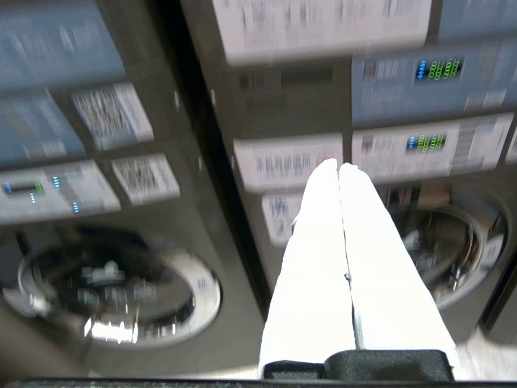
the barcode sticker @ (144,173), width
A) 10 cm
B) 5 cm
A) 10 cm
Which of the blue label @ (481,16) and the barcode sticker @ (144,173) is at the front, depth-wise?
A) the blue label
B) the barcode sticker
A) the blue label
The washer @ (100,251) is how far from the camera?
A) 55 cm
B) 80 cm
B) 80 cm
